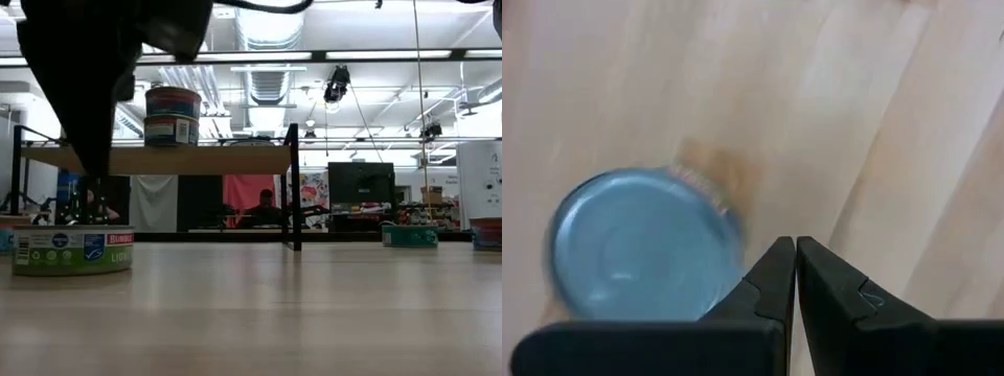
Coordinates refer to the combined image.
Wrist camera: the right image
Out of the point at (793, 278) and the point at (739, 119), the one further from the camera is the point at (739, 119).
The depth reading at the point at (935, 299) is 172 millimetres.
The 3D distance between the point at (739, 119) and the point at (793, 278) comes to 103 millimetres.
